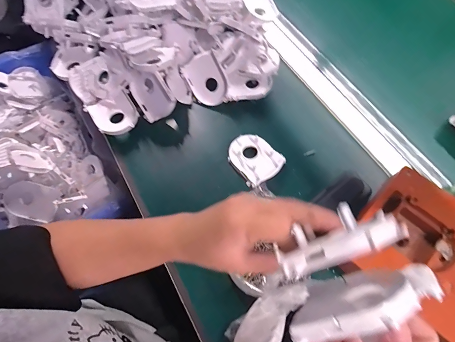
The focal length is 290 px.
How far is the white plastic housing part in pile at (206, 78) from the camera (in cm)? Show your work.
Edges: (193, 57), (220, 104)
Physical size ≈ 9.1 cm
Size in pixels = √((220 - 193)² + (104 - 57)²) = 54 px
Distance from the camera = focal length × physical size / size in pixels = 290 × 9.1 / 54 = 48.9 cm
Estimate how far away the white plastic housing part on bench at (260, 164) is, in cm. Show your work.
Edges: (239, 136), (272, 178)
Physical size ≈ 8.3 cm
Size in pixels = √((272 - 239)² + (178 - 136)²) = 53 px
Distance from the camera = focal length × physical size / size in pixels = 290 × 8.3 / 53 = 45.4 cm
